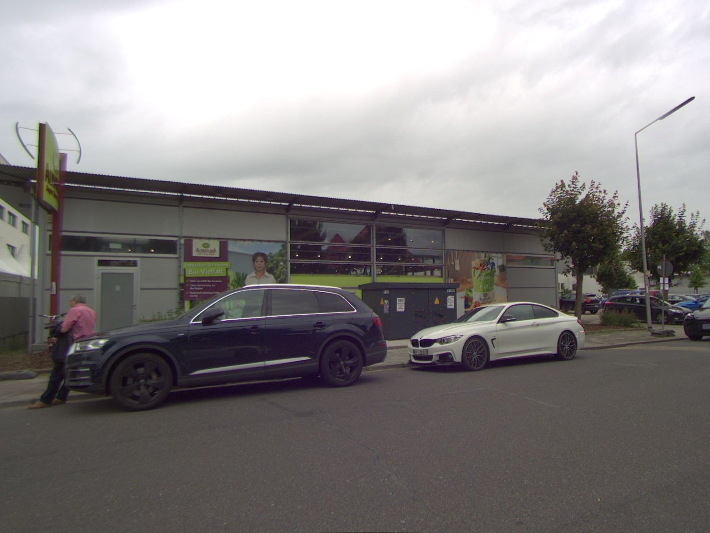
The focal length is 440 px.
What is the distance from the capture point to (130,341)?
610 centimetres

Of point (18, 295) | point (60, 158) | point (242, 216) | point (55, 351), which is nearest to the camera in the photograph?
point (55, 351)

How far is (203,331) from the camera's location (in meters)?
6.52

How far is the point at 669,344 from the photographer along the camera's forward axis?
11357 millimetres

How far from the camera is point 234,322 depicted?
22.0 ft

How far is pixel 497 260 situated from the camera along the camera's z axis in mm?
21514

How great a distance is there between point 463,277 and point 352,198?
7.13m

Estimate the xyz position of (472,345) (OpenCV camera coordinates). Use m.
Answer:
(2.42, 1.56, 8.85)

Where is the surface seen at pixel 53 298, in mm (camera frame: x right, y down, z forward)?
(-7822, 810, 11707)

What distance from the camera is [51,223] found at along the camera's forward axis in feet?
38.6

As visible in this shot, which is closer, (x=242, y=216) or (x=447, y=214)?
(x=242, y=216)

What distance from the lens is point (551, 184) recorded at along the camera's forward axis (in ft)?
63.3

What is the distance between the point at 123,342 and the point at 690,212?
28.7 m

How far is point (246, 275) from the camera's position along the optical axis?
16.1 meters

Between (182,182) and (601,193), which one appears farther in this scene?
(601,193)

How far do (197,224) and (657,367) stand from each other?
1384 cm

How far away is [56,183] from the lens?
11.9 meters

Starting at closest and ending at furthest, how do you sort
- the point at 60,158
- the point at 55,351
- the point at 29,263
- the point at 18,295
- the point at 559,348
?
the point at 55,351 < the point at 559,348 < the point at 60,158 < the point at 29,263 < the point at 18,295

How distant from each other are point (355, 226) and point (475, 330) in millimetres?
10778

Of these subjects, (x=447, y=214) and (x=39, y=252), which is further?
(x=447, y=214)

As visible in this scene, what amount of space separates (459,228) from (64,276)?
51.3 feet

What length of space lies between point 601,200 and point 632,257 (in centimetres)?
855

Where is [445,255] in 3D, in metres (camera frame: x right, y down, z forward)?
(4.20, -0.49, 20.11)
